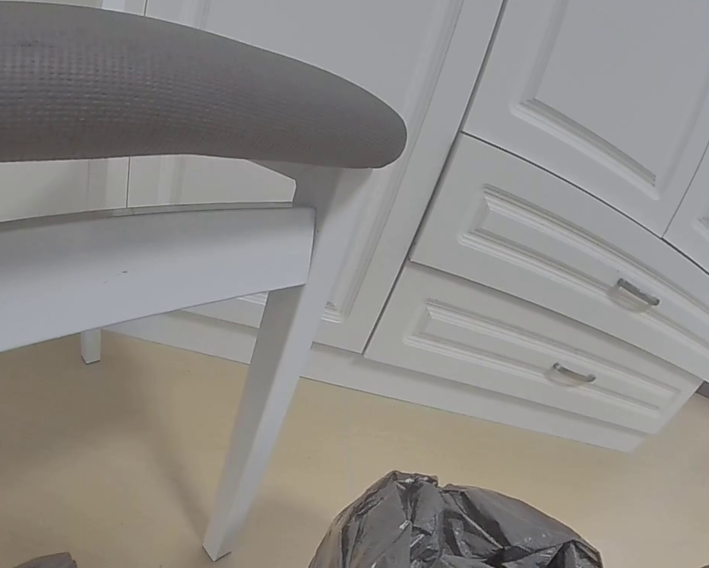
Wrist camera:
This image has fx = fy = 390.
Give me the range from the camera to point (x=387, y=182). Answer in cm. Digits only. 53.1
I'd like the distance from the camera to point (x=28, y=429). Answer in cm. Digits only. 36.8
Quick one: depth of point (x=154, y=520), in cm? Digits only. 34.7
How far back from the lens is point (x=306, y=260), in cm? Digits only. 19.4
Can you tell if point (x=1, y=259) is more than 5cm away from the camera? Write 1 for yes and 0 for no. 1
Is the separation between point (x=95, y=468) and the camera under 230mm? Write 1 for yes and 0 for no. 0
